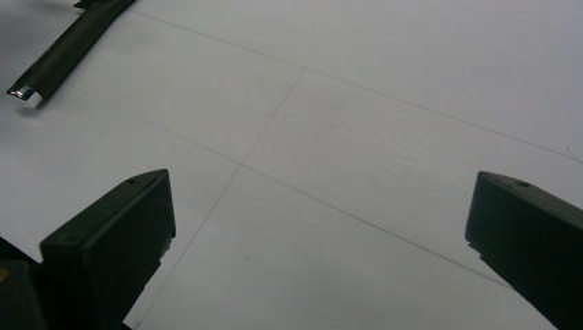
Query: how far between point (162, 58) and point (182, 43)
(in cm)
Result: Approximately 2.1 centimetres.
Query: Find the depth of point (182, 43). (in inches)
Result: Approximately 10.0 inches.
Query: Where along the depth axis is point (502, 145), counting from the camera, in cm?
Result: Approximately 19.0 centimetres.
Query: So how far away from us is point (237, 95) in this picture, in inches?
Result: Approximately 8.8 inches.
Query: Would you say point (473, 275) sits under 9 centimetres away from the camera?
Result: No.
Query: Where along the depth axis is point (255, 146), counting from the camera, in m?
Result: Approximately 0.203 metres.
